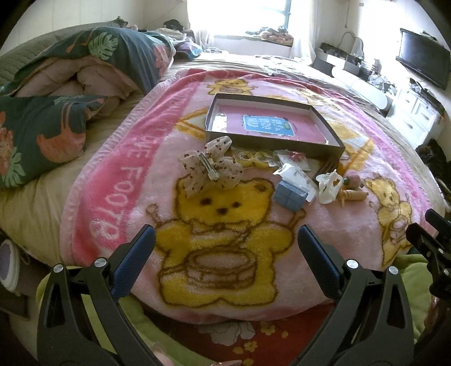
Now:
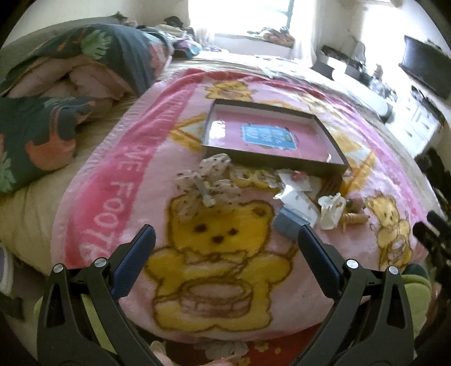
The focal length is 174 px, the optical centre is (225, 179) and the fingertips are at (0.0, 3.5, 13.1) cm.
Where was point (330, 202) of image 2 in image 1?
[327, 178]
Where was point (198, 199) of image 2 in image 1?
[203, 174]
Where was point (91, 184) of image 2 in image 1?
[102, 170]
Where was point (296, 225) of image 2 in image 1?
[295, 195]
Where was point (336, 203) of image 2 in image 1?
[333, 179]
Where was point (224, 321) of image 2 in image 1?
[230, 293]
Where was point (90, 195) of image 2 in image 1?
[100, 179]
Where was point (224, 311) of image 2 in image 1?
[229, 282]
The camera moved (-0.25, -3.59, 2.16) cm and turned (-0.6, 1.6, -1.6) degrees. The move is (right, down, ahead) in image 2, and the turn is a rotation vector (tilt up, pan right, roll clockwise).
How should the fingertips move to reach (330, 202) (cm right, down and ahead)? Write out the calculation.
In image 1: (327, 178)
Lens distortion: too large to triangulate
Estimated depth ≈ 22.7 cm
Right of the camera ≈ 15.9 cm
Down from the camera ≈ 3.5 cm
From the fingertips = (right, down, depth) − fingertips = (15.9, 3.5, 22.7) − (0.0, 3.5, 13.1) = (15.9, 0.0, 9.6) cm
Would the fingertips close on that exact spot? no
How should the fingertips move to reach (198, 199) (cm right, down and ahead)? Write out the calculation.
In image 1: (203, 174)
Lens distortion: small
With the camera's turn undone = (203, 174) rotated by (0.6, -1.6, 1.6) degrees = (198, 171)
Shift in y = 171 − 199 = -28 px
Pixels from centre = 171 − 179 = -8 px
Depth = (focal length × move down − pixels from centre × move ahead) / shift = (174 × (-3.59) − (-8) × 2.16) / (-28) = (-624.66 − (-17.28)) / (-28) = -607.38 / (-28) = 21.7 cm
Right of the camera = (x − centre x) × depth / focal length = (198 − 225) × 21.7 / 174 = -3.4 cm
Down from the camera = (y − centre y) × depth / focal length = (199 − 179) × 21.7 / 174 = 2.5 cm
From the fingertips = (right, down, depth) − fingertips = (-3.4, 2.5, 21.7) − (0.0, 3.5, 13.1) = (-3.4, -1.0, 8.6) cm
Would the fingertips close on that exact spot? no
